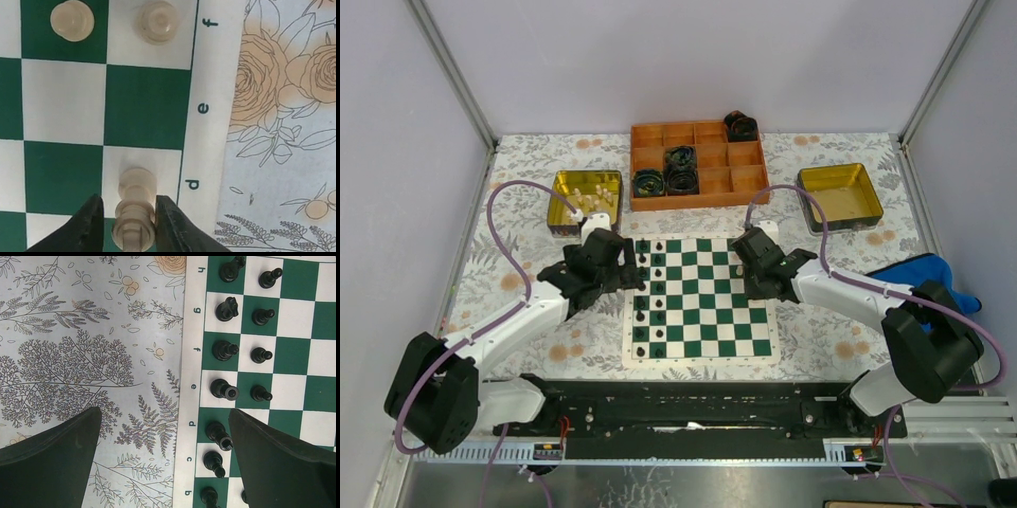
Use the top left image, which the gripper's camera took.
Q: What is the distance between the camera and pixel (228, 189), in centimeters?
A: 18.6 cm
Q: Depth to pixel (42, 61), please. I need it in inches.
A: 6.4 in
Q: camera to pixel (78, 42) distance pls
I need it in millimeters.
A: 162 mm
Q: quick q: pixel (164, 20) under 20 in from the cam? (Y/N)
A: Y
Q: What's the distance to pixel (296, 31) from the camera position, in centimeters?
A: 17.2 cm
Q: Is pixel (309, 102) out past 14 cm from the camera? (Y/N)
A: Y
